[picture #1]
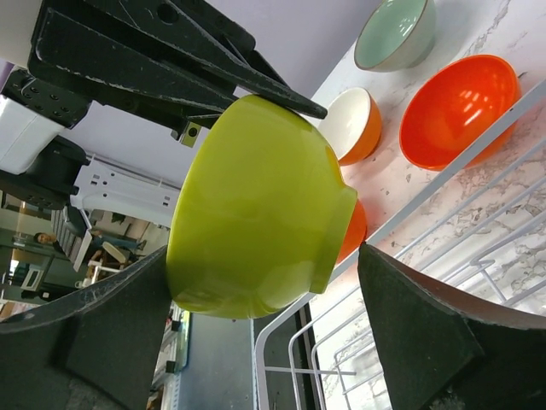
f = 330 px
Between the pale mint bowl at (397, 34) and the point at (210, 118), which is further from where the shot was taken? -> pale mint bowl at (397, 34)
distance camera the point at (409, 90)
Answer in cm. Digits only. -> 44.9
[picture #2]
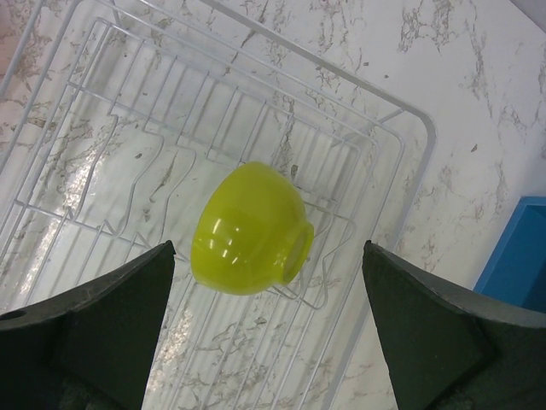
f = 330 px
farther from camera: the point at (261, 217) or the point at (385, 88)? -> point at (385, 88)
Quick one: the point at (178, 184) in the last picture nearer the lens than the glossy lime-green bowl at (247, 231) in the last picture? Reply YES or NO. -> NO
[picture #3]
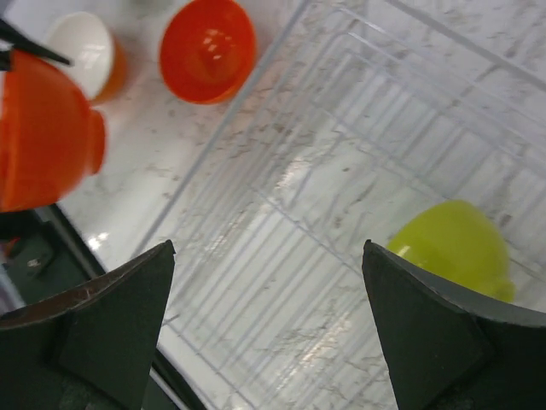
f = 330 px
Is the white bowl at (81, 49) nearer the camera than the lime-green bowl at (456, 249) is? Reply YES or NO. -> NO
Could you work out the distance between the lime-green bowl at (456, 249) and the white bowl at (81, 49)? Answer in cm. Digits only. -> 49.1
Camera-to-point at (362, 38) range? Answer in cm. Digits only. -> 35.1
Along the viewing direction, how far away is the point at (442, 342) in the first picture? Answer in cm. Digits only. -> 7.7
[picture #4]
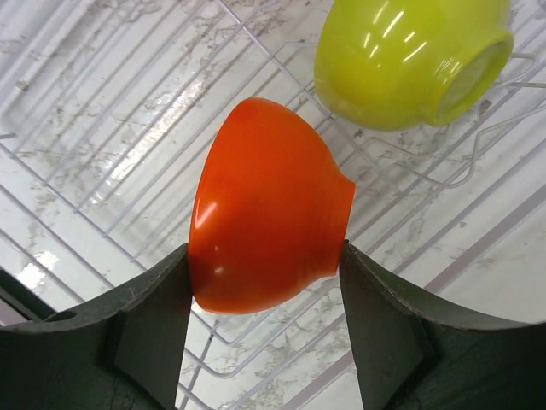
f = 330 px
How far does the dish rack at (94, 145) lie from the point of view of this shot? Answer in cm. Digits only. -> 27.3
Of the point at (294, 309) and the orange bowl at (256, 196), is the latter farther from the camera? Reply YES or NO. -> NO
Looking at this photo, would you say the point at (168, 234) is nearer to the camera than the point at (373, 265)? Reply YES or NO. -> NO
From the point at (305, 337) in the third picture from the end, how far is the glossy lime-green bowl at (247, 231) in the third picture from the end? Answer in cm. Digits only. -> 19.5
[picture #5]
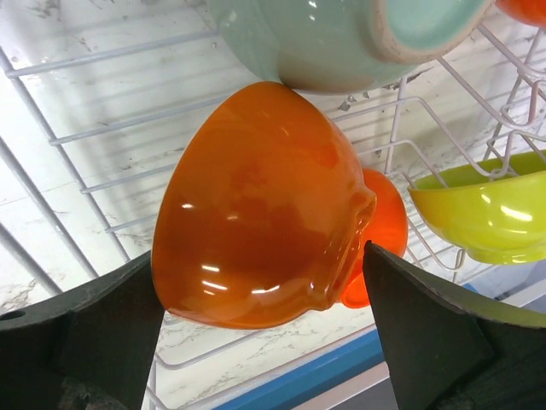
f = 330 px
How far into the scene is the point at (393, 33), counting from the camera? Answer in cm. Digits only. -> 10.6
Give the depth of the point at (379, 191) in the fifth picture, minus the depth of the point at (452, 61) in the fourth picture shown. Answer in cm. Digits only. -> 6.6
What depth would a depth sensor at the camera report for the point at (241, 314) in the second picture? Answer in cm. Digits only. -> 34.6
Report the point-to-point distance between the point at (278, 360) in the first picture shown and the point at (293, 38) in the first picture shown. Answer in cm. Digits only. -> 59.2
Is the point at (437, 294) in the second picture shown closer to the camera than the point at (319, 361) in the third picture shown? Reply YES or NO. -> YES
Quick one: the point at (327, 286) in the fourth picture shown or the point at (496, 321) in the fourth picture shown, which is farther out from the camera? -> point at (327, 286) in the fourth picture shown
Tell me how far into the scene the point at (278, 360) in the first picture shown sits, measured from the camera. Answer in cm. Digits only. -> 49.7
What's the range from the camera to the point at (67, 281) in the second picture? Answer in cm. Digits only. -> 31.1
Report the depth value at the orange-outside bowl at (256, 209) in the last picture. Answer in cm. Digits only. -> 11.0
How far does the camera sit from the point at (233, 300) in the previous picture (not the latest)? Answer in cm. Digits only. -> 13.5
